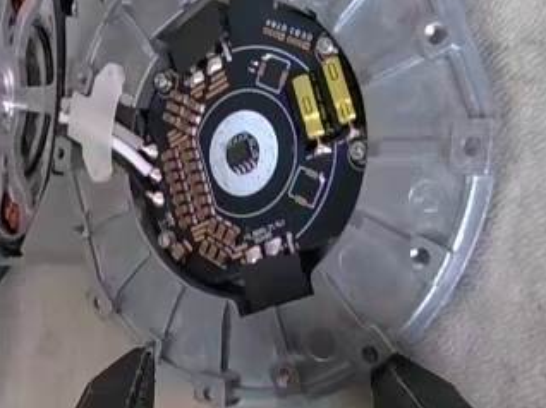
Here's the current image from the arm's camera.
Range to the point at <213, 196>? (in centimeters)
13.5

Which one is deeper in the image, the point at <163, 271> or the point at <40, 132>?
point at <40, 132>

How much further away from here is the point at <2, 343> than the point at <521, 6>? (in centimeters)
18.0

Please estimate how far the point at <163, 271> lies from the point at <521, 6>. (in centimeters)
7.8

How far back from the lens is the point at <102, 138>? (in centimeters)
14.5

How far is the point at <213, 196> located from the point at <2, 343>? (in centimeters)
19.9

